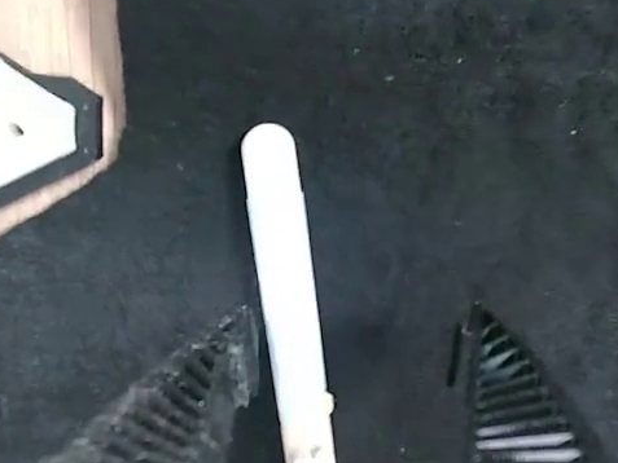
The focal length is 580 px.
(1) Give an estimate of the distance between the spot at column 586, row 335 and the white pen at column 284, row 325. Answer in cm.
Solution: 7.8
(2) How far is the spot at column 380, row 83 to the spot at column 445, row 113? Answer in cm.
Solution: 1.7
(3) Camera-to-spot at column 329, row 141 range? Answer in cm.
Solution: 13.7
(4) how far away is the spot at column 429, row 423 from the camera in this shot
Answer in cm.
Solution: 15.0
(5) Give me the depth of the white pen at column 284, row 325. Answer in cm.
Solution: 13.8
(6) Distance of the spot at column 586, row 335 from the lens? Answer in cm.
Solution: 14.7
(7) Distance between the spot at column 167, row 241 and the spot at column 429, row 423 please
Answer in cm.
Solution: 8.1
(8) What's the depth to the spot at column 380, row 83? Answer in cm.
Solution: 13.5
